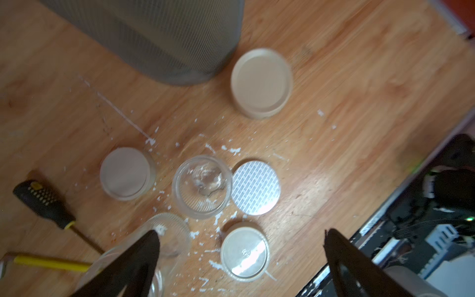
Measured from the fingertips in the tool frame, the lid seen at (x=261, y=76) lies 0.03 meters to the right, 0.06 meters up and 0.17 meters forward.
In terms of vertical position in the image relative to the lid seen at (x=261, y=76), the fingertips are further down.
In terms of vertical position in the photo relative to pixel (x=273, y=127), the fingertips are further down.
